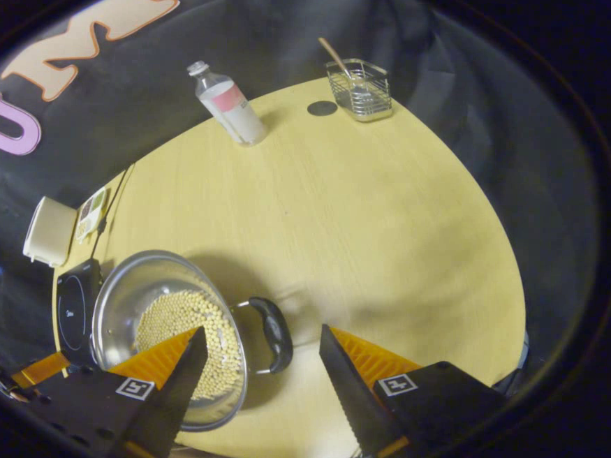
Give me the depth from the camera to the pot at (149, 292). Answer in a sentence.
The pot at (149, 292) has a depth from the camera of 24.1 centimetres.
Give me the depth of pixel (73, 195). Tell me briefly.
Pixel (73, 195) has a depth from the camera of 41.0 centimetres.
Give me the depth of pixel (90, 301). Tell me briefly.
Pixel (90, 301) has a depth from the camera of 23.6 centimetres.
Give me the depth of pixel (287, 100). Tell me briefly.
Pixel (287, 100) has a depth from the camera of 38.8 centimetres.
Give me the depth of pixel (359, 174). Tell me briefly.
Pixel (359, 174) has a depth from the camera of 27.2 centimetres.
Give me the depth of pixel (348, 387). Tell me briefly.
Pixel (348, 387) has a depth from the camera of 8.1 centimetres.
